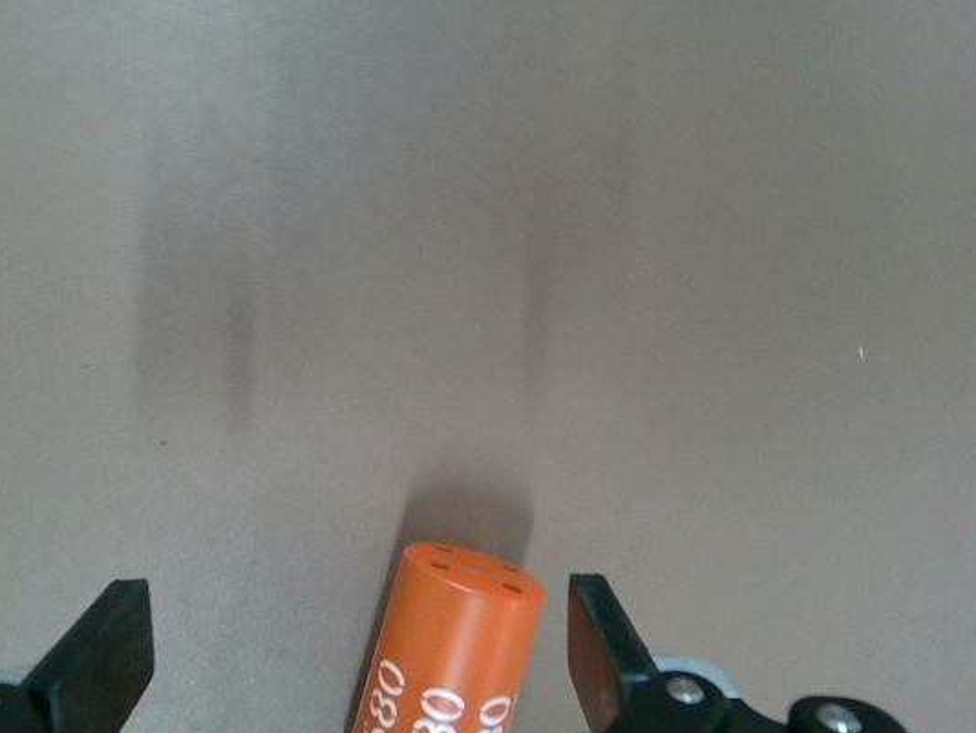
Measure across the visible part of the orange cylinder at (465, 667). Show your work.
Physical span ≈ 4.4 cm
Edge pixels: (377, 643), (520, 682)
Span in the image = √((520 - 377)² + (682 - 643)²) = 148 px
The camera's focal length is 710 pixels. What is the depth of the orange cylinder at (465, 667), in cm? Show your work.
Depth = focal length × physical span / span in the image = 710 × 4.4 / 148 = 21.1 cm
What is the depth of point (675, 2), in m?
0.251
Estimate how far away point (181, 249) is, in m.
0.223
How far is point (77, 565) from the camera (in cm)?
21.7
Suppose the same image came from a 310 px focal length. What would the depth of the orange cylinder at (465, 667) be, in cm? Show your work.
Depth = focal length × physical span / span in the image = 310 × 4.4 / 148 = 9.2 cm
